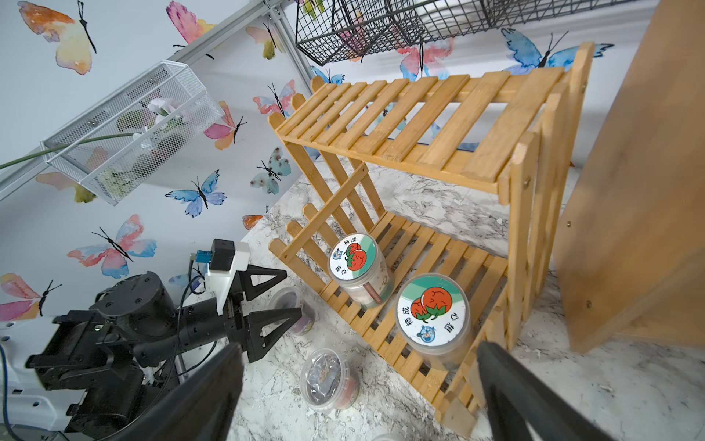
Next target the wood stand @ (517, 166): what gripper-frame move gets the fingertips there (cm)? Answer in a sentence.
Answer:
In the tool frame, the wood stand @ (517, 166) is offset from the fingertips by 8.0 cm to the right, 5.5 cm up and 5.8 cm forward.
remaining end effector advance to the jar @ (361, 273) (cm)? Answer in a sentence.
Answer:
Along the gripper's pointing direction, the jar @ (361, 273) lies ahead of the fingertips by 21.7 cm.
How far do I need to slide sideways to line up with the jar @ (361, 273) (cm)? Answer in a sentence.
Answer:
To line the gripper up with the jar @ (361, 273), it needs to move 0.7 cm to the right.
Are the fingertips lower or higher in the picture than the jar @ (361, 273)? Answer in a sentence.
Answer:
In the picture, the fingertips appear lower than the jar @ (361, 273).
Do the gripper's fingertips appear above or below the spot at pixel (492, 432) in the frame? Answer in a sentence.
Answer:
The gripper's fingertips appear above the spot at pixel (492, 432) in the frame.
